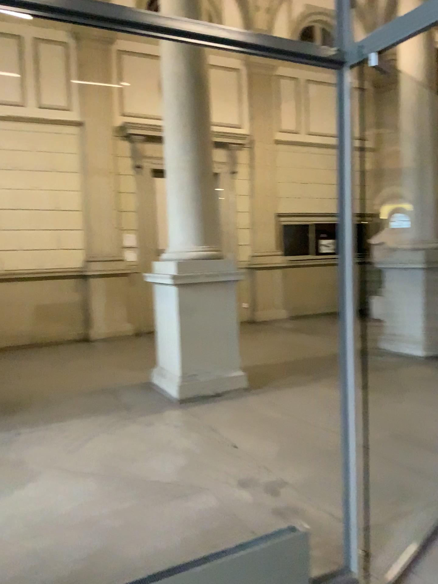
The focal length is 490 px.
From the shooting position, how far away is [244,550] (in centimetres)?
182

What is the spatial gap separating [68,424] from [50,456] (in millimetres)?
670

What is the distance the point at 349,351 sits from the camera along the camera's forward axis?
216cm

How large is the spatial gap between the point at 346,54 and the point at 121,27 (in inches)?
37.3

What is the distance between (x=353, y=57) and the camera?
2014 mm

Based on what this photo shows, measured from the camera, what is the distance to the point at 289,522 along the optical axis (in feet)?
8.90

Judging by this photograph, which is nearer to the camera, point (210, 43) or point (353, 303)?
point (210, 43)

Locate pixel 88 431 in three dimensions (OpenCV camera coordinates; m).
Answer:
(-1.14, 1.22, 4.21)

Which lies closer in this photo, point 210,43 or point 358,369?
point 210,43

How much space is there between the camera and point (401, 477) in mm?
3197

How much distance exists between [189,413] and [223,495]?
161 centimetres

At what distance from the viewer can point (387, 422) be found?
417 centimetres

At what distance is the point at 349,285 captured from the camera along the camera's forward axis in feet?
6.83

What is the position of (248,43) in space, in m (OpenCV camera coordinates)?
(0.11, -0.95, 1.87)

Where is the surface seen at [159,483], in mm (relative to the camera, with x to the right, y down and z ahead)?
(-401, 1286, 3229)

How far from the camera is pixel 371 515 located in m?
2.73

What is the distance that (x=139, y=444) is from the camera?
3902 mm

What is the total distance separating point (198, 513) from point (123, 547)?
49 cm

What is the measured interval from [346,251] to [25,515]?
7.95 feet

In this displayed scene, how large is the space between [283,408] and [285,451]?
0.98m
